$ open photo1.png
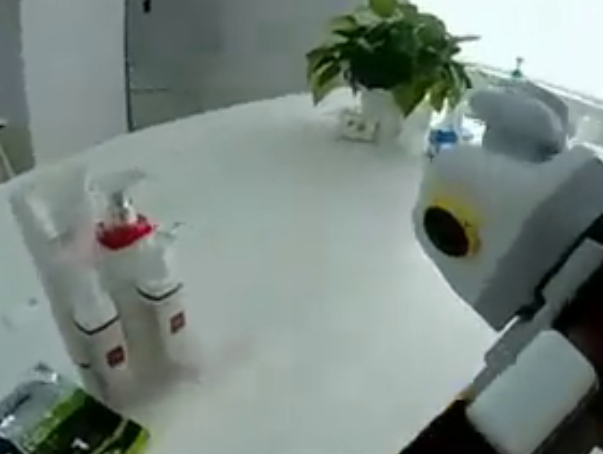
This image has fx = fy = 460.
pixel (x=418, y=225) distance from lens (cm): 17.6
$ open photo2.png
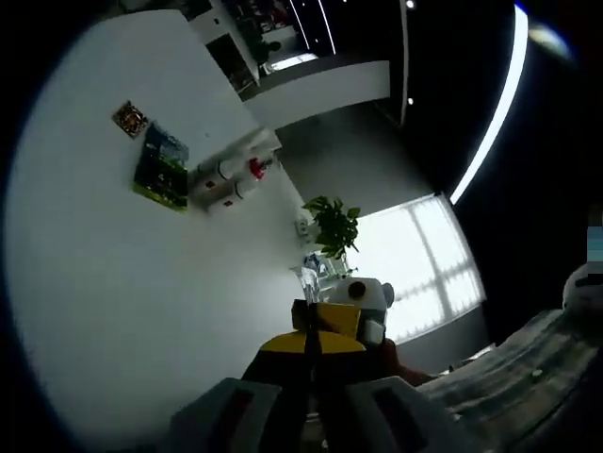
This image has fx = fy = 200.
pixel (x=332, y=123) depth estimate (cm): 310.9
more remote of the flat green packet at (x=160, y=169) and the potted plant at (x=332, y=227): potted plant
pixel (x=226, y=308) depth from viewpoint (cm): 31.6
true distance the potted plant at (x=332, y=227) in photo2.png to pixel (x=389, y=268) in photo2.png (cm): 157.6
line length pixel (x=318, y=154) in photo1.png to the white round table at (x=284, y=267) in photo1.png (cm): 45.5
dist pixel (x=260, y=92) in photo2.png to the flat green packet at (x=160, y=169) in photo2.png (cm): 252.6
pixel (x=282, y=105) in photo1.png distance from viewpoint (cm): 141.0
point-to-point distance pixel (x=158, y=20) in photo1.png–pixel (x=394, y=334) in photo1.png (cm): 334.9
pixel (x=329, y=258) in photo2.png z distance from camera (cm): 130.9
